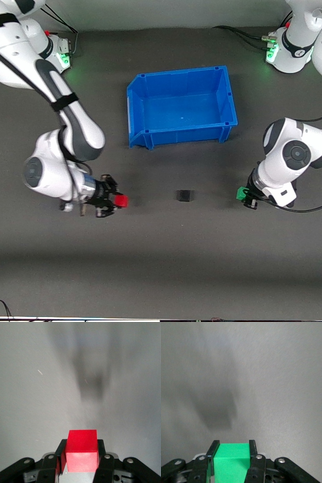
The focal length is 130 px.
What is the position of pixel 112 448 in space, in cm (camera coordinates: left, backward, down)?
(-7.1, -27.9, 10.1)

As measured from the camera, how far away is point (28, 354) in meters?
0.185

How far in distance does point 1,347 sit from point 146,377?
0.703 ft

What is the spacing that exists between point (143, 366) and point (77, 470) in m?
0.168

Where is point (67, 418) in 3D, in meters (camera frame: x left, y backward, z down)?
(0.023, -0.240, 0.029)

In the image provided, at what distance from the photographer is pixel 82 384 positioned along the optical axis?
0.675 ft

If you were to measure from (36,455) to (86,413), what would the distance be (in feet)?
0.528

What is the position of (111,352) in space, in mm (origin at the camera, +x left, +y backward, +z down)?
(-44, -179, -71)

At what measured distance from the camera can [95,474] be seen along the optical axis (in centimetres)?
8.6

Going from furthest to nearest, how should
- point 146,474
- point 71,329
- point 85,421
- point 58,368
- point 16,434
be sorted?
1. point 16,434
2. point 85,421
3. point 58,368
4. point 71,329
5. point 146,474

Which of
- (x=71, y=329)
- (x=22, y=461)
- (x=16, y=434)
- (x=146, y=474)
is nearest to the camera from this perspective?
(x=146, y=474)

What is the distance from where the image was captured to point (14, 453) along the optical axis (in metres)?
0.293

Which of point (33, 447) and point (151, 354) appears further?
point (33, 447)

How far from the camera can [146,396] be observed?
0.212 metres

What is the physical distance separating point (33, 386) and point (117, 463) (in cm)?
16.5

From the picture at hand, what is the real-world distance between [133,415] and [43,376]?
16.9 centimetres

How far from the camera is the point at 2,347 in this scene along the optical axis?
0.181 meters

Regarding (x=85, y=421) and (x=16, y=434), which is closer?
(x=85, y=421)

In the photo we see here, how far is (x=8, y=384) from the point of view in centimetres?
21.0

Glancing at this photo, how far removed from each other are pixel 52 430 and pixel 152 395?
0.192 metres

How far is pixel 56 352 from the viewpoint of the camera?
182 mm

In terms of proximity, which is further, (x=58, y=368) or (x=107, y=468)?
(x=58, y=368)

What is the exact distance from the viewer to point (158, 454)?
11.29 inches
